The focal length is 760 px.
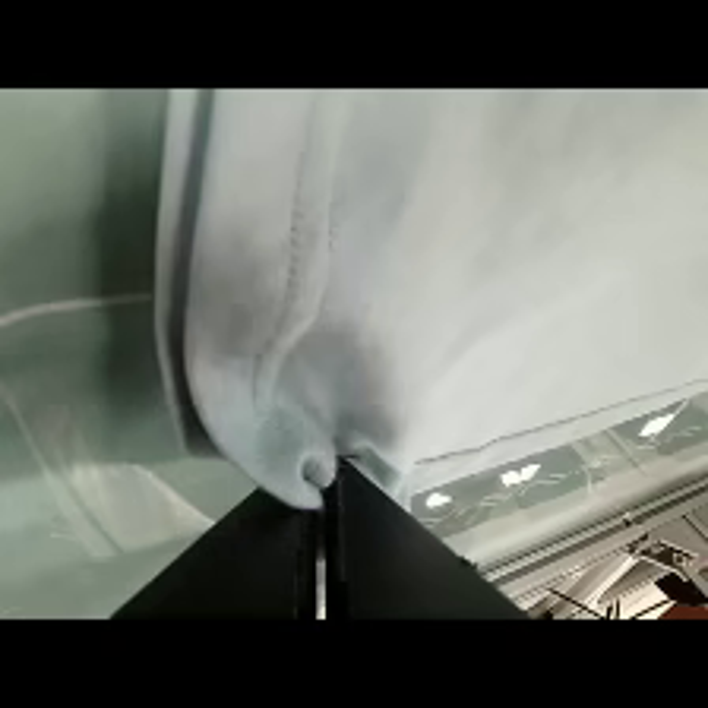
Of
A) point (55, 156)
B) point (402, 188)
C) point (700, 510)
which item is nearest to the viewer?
point (55, 156)

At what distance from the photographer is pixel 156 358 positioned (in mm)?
130

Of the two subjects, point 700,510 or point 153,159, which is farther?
point 700,510

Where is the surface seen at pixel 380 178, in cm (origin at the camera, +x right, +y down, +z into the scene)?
(0.8, -3.0, 12.2)

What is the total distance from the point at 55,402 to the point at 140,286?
0.027 m

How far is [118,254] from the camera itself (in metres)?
0.110

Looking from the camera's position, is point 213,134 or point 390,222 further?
point 390,222

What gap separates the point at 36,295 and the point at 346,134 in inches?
1.99

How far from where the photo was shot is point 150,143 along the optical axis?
100 mm

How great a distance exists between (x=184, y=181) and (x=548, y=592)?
0.379 metres

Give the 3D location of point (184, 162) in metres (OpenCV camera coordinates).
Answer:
(-0.020, -0.028, 0.102)

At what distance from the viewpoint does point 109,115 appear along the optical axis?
0.309 ft

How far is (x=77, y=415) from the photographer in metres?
0.131

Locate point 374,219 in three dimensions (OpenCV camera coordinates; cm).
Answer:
(0.8, -2.5, 12.9)

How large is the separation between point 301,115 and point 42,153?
35mm

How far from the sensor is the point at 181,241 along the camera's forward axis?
0.112 m

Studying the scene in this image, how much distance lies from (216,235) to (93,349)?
0.028 meters

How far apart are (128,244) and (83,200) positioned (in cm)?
1.0

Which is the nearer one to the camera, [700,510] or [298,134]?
[298,134]

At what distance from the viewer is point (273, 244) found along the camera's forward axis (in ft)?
0.394

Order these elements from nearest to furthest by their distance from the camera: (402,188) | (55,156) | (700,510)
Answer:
(55,156)
(402,188)
(700,510)

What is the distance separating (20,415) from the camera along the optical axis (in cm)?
12.5

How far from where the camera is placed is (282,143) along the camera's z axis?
10.7 centimetres
